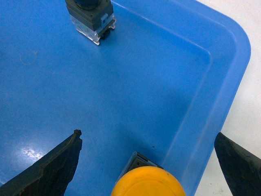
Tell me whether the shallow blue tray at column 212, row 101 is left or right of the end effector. right
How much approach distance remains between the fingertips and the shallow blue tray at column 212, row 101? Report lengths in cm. roughly 5.2 centimetres
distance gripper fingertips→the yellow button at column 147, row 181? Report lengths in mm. roughly 29 millimetres
